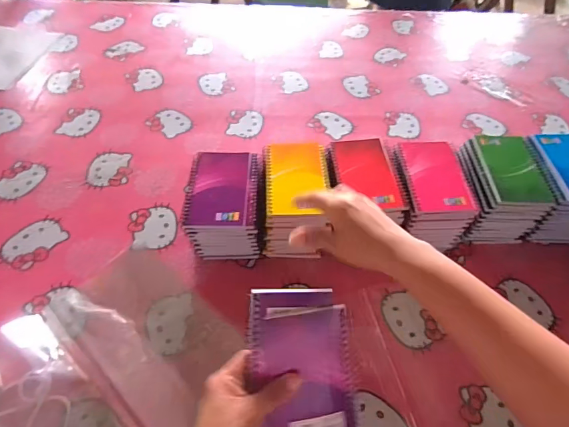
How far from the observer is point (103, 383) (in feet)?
1.562

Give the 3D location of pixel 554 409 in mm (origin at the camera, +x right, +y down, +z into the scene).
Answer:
(201, 144, 285)

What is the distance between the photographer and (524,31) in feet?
3.190

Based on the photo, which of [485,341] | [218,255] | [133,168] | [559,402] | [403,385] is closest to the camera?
[559,402]

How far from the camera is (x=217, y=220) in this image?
504 mm

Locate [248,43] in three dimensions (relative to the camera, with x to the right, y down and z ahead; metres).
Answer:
(-0.089, -0.417, 0.897)

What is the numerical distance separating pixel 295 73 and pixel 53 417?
722mm

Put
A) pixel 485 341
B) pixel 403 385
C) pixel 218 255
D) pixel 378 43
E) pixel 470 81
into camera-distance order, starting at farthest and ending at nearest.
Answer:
1. pixel 378 43
2. pixel 470 81
3. pixel 218 255
4. pixel 403 385
5. pixel 485 341

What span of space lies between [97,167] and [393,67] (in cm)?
66.7

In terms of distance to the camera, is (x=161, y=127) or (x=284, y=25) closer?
(x=161, y=127)

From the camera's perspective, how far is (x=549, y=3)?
1824 millimetres

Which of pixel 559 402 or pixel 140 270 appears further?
pixel 140 270

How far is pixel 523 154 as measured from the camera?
21.91 inches

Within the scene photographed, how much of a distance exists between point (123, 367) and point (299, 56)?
0.725 meters

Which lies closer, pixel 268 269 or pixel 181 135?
pixel 268 269

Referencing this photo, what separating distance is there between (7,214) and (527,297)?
0.798m

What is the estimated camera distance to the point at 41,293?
1.768 ft

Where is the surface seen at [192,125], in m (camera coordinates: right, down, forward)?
(-0.178, -0.172, 0.730)

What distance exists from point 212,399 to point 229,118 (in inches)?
20.94

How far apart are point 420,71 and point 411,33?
18.5 centimetres

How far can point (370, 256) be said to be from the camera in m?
0.368

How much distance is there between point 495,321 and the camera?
312 mm

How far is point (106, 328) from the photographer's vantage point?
51.2 centimetres
